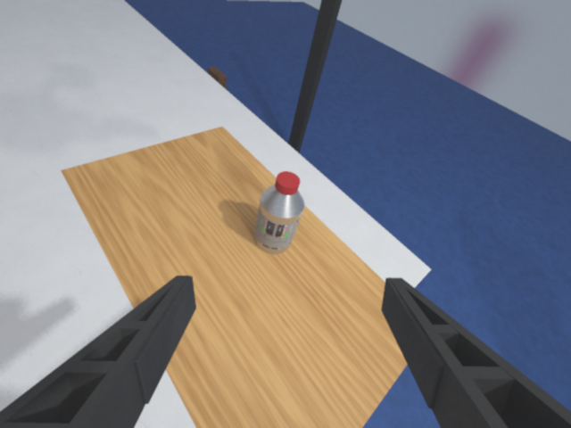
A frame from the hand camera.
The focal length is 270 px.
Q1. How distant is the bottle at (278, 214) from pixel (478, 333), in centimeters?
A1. 157.7

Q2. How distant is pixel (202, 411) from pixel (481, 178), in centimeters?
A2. 279.0

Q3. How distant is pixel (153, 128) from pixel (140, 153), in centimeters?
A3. 8.2

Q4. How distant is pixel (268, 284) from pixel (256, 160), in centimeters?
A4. 26.7

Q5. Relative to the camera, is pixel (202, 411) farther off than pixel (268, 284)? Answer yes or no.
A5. no

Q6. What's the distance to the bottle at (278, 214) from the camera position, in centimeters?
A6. 34.0

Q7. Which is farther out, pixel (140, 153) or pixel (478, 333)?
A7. pixel (478, 333)

